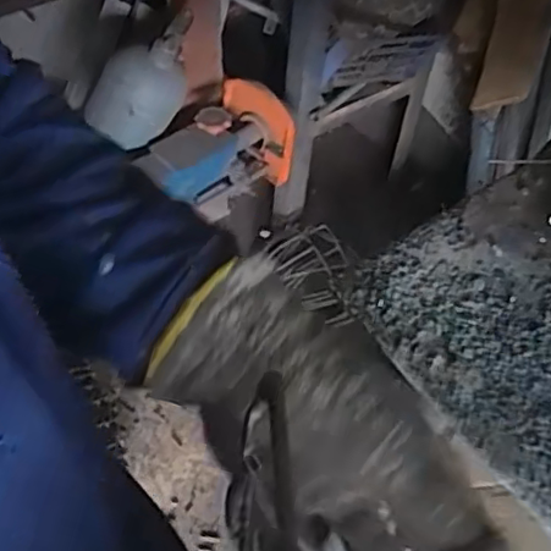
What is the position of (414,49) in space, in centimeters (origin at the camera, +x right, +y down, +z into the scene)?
(29.0, -47.6, 142.0)

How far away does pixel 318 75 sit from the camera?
132.7cm

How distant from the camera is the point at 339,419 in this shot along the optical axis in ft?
0.88

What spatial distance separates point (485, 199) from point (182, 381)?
1.173 ft

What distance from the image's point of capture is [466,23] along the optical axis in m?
1.24

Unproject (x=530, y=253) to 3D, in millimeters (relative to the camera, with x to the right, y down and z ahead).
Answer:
(193, -20, 545)

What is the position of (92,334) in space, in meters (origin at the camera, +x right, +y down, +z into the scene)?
(-0.080, 0.024, 0.305)

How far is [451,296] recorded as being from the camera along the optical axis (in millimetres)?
509

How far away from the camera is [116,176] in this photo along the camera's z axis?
31.8 cm

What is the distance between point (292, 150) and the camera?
1370mm

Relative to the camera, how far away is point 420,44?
53.91 inches

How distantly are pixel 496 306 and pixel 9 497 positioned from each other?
0.37 m

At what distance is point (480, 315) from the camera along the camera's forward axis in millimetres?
502

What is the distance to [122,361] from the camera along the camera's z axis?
1.008 ft
